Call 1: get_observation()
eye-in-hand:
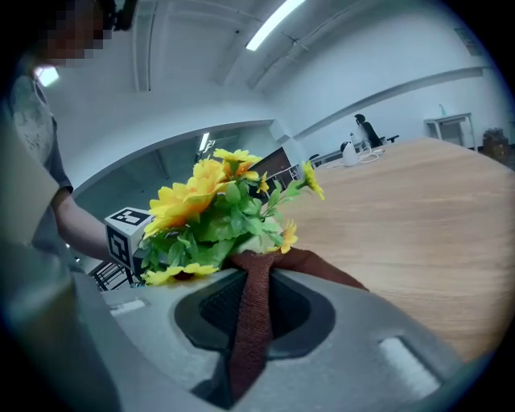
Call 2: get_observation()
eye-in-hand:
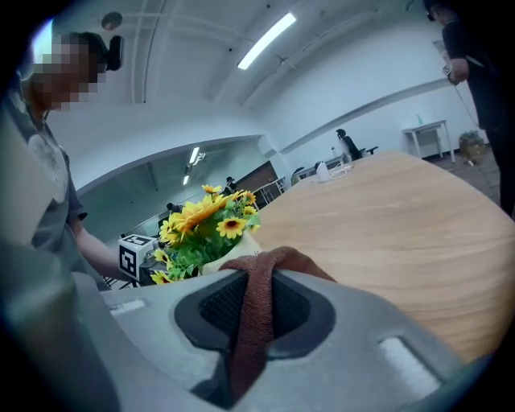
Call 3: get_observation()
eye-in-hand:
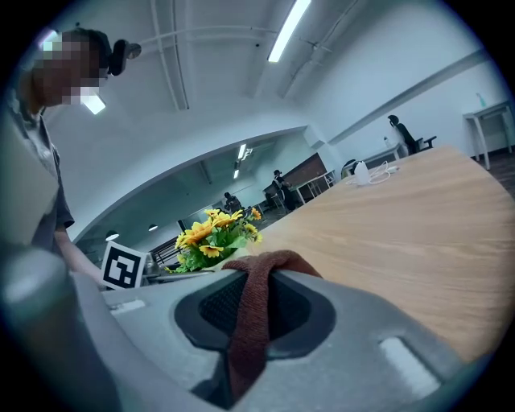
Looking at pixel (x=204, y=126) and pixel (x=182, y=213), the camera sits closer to pixel (x=204, y=126).
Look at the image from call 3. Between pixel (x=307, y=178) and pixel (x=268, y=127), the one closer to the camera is pixel (x=268, y=127).
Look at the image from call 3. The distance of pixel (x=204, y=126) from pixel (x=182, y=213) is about 4.7m.
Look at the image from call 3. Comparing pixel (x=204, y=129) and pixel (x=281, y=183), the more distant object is pixel (x=281, y=183).
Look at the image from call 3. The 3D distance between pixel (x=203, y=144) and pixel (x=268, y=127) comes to 1.4m.
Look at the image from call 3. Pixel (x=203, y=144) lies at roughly 2.0m from the camera.
